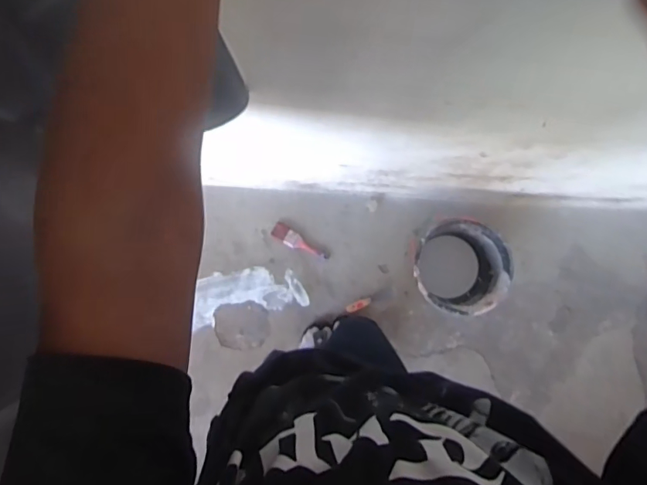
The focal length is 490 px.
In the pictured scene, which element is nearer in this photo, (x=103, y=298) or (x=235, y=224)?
(x=103, y=298)

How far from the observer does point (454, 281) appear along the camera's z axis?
6.783ft

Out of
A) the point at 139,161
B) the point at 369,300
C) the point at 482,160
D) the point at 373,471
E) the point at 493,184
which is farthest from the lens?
the point at 369,300

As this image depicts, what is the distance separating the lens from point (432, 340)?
162.4cm

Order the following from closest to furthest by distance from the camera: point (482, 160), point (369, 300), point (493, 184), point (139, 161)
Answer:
1. point (139, 161)
2. point (482, 160)
3. point (493, 184)
4. point (369, 300)

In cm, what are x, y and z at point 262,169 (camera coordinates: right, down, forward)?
(-19.1, -22.8, 152.6)

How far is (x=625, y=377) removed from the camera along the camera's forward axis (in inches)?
63.66

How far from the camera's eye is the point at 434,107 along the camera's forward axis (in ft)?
2.79

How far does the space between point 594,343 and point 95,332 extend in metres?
1.74

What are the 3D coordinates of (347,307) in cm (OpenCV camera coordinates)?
(7.7, 21.4, 161.9)

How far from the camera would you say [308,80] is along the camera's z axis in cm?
75.5

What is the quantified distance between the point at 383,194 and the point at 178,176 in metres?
1.41

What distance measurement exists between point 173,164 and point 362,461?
23.1cm

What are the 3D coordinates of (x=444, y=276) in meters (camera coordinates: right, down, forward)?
(0.505, 0.144, 2.087)

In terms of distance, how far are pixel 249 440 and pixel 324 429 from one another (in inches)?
2.39

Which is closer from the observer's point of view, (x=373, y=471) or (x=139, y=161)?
(x=139, y=161)

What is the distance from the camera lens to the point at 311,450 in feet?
1.18

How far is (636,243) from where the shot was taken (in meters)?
1.62

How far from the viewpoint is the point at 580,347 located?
5.362 feet

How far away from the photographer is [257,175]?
153.6cm

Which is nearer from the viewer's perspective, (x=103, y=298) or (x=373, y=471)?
(x=103, y=298)

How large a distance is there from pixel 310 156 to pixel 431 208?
0.44 metres
